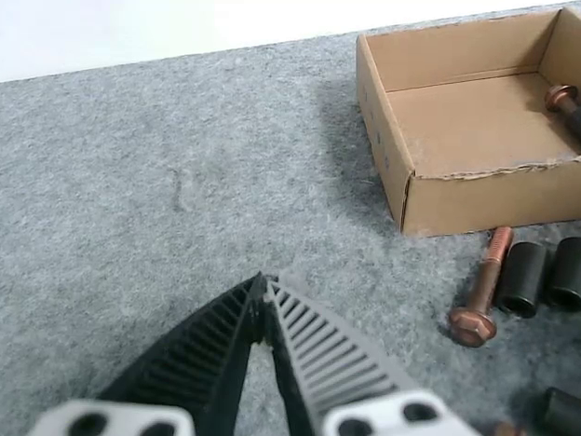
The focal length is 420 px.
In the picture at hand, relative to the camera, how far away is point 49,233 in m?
0.28

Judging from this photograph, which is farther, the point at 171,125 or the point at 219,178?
the point at 171,125

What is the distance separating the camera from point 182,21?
0.41 m

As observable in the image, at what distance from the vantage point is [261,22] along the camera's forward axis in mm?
414

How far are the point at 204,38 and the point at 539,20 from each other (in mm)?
294

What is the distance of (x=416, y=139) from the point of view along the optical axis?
0.960ft

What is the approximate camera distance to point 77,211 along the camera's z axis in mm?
291

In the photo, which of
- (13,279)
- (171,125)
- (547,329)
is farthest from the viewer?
(171,125)

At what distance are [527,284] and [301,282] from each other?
108 mm

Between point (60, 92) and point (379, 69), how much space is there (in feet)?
1.01

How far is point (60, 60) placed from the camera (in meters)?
0.43

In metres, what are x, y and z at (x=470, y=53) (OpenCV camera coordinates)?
(0.134, -0.122, 0.315)

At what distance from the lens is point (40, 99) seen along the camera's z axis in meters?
0.41

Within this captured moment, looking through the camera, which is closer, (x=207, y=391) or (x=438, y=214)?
(x=207, y=391)

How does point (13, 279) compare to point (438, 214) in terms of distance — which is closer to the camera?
point (438, 214)

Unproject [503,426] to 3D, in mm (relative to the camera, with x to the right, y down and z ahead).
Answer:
(84, 82, 167)

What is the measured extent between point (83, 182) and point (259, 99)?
15.4cm

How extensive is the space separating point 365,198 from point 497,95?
14.1cm

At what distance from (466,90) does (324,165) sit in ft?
0.43

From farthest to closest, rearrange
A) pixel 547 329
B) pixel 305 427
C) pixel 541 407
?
pixel 547 329 → pixel 541 407 → pixel 305 427

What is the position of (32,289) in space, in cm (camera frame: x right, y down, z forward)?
(-15.3, 4.2, 25.0)

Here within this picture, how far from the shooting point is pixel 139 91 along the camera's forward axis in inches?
15.54

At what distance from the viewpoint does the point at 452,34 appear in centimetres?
30.4
